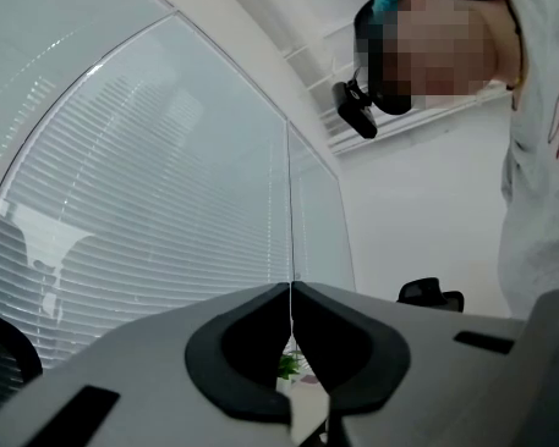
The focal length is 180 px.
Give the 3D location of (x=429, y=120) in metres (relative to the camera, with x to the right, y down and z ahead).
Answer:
(1.761, -1.165, 1.539)

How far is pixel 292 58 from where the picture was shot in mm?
1700

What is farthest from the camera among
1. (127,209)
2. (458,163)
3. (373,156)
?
(373,156)

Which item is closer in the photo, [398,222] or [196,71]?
[196,71]

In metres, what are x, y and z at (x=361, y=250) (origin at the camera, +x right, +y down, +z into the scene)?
(0.902, 0.322, 1.934)

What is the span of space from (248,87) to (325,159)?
3.793 feet

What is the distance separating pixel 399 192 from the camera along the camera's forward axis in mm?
1864

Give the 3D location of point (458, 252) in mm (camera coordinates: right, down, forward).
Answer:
(1716, 341, 1347)

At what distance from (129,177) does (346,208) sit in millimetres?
2061

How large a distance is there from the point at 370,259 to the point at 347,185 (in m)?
1.01

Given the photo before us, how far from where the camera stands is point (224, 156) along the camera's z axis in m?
0.75

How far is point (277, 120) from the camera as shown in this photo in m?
1.23

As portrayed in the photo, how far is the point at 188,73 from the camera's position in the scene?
0.63 metres

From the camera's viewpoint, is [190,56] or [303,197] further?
[303,197]

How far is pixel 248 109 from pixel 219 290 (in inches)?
38.73

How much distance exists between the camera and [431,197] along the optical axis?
163.0 cm

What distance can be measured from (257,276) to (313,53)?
2.29 meters

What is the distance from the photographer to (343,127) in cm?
227.7

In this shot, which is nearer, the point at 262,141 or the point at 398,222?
the point at 262,141

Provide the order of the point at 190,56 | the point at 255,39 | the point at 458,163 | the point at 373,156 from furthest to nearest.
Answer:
the point at 373,156, the point at 458,163, the point at 255,39, the point at 190,56

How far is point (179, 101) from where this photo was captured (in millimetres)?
588

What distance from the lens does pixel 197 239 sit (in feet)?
1.93

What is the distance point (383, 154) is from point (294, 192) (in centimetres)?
174.1
